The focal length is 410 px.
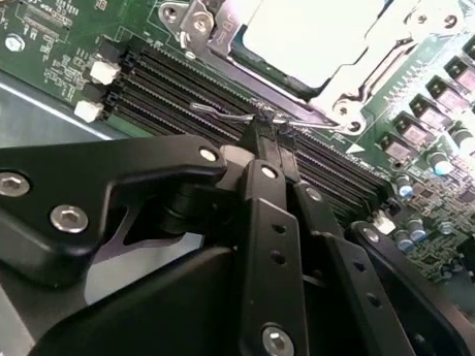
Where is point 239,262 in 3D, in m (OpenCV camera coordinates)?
(0.000, 0.017, 0.081)

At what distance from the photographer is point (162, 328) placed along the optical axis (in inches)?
2.55

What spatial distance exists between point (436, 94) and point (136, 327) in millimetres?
158

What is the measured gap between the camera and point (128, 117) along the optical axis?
186 millimetres

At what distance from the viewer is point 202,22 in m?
0.16

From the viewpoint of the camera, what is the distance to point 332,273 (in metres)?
0.09

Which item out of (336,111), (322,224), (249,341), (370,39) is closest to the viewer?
(249,341)

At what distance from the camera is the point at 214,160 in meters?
0.11

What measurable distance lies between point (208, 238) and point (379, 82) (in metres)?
0.10

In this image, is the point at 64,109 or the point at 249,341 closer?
the point at 249,341

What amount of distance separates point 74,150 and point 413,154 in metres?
0.16

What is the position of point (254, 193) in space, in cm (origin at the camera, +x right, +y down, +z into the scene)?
(0.4, 0.4, 10.4)

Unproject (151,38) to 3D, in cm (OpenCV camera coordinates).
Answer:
(-3.6, -5.8, 16.8)

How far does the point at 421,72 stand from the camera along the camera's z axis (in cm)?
17.0

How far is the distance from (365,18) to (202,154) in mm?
88

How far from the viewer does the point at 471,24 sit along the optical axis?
0.516 ft

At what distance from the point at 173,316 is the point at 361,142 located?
0.15 metres

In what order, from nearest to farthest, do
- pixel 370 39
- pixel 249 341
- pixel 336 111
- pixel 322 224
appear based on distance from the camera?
1. pixel 249 341
2. pixel 322 224
3. pixel 370 39
4. pixel 336 111

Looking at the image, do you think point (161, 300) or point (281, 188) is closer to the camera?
point (161, 300)

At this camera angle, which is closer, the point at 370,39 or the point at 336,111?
the point at 370,39

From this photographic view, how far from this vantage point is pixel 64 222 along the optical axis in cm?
7.0

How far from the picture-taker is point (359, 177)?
7.94 inches

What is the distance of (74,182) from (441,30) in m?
0.15
